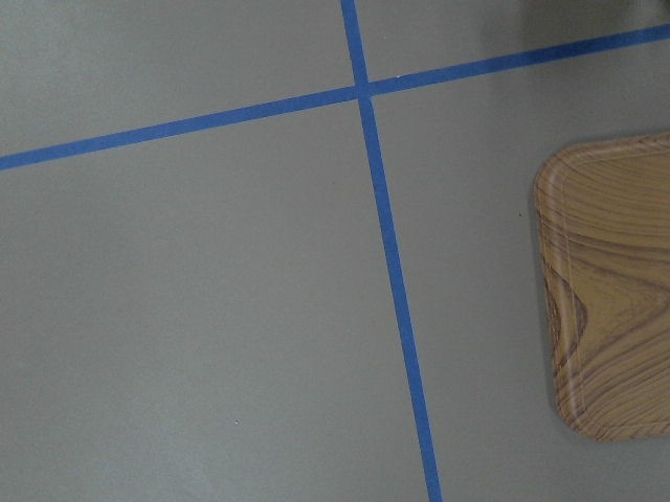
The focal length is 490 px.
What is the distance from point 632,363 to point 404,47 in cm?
28.3

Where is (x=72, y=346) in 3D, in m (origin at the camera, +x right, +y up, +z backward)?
(-0.208, -0.074, -0.385)

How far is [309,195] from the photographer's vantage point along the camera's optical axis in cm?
36.7

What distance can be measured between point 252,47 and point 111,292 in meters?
0.217

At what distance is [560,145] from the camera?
13.94 inches

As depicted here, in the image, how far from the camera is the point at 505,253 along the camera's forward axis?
362 mm

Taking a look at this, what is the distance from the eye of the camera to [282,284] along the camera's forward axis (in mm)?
373

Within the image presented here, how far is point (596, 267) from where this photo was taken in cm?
34.6

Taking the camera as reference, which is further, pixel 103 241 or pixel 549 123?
pixel 103 241

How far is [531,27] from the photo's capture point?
1.145ft

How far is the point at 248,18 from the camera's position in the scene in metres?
0.359

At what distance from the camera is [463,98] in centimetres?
35.5

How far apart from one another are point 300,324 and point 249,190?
0.360ft

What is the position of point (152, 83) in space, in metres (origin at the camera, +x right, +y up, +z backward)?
(-0.138, 0.128, -0.366)

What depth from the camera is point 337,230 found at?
36.8 cm

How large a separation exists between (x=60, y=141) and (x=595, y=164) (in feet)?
1.300

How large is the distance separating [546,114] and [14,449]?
49.3cm

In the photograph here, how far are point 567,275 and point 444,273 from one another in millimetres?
86

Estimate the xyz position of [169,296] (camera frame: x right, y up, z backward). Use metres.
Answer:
(-0.129, -0.034, -0.378)

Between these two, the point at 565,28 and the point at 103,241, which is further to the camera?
the point at 103,241

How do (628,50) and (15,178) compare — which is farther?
(15,178)
